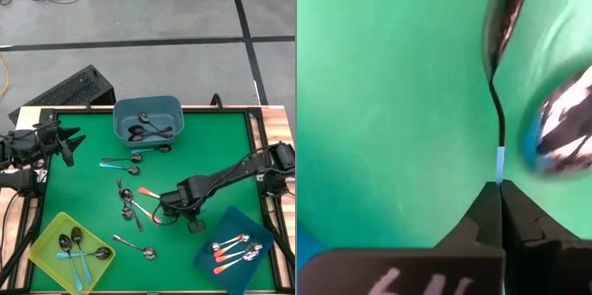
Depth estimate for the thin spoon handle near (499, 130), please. 119 millimetres.
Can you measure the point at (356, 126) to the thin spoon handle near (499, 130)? 67 millimetres.
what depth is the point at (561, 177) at 122 millimetres.
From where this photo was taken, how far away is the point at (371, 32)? 113 millimetres.
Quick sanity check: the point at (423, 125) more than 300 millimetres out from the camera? No.
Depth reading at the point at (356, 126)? 129 millimetres.
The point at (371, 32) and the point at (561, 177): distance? 107 millimetres.
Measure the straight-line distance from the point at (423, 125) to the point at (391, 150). 21 millimetres.
